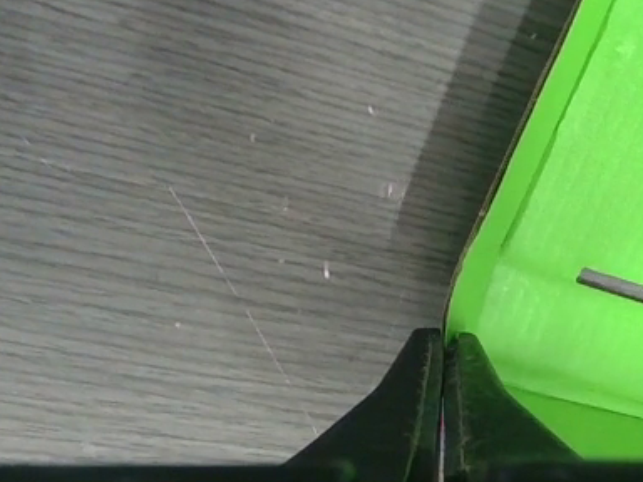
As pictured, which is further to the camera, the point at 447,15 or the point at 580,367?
the point at 580,367

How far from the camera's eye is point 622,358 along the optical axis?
16.2 cm

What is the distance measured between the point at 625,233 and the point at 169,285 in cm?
9.8

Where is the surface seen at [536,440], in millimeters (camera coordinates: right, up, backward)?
(26, -25, -85)

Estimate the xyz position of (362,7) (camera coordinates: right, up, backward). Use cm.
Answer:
(0.8, 4.4, -13.9)

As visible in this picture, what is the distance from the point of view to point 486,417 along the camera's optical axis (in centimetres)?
9.3

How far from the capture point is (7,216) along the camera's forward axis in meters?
0.152

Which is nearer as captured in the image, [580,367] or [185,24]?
[185,24]

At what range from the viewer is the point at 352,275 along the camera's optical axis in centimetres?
15.8

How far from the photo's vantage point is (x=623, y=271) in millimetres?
154

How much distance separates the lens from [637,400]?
0.166 metres

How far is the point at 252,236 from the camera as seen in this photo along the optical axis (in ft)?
0.506

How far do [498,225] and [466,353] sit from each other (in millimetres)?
35

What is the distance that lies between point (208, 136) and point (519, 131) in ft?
0.202

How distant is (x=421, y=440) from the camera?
0.287 feet

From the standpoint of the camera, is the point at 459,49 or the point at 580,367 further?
the point at 580,367

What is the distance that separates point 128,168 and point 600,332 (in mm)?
107

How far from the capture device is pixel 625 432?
0.163 metres

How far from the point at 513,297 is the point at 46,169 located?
97mm

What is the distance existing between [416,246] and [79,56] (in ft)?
0.242

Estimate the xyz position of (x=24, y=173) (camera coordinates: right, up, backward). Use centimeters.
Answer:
(-5.5, 1.3, -14.9)
